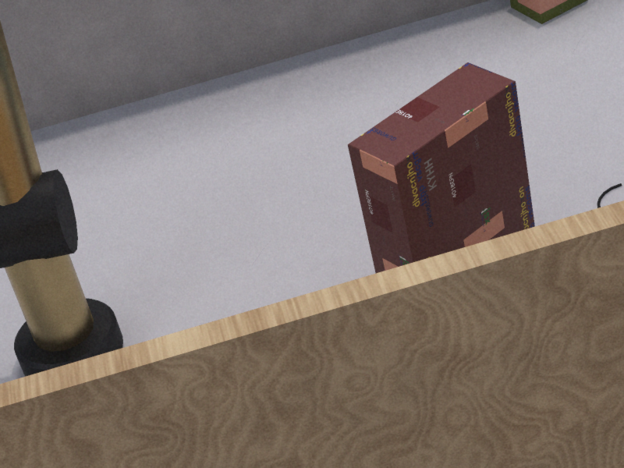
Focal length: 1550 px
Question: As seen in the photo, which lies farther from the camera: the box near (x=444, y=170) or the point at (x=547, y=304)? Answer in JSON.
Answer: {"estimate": "box near (x=444, y=170)"}

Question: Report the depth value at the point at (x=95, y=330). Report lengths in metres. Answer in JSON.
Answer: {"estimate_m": 1.58}

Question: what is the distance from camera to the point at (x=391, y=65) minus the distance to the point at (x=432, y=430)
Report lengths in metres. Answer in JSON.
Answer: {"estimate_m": 0.97}

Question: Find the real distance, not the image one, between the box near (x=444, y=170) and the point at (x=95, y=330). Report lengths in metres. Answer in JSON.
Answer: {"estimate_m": 0.40}

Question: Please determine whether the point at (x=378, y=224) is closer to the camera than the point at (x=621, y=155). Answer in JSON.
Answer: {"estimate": true}

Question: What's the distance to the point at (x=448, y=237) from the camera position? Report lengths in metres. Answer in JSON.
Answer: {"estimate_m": 1.47}

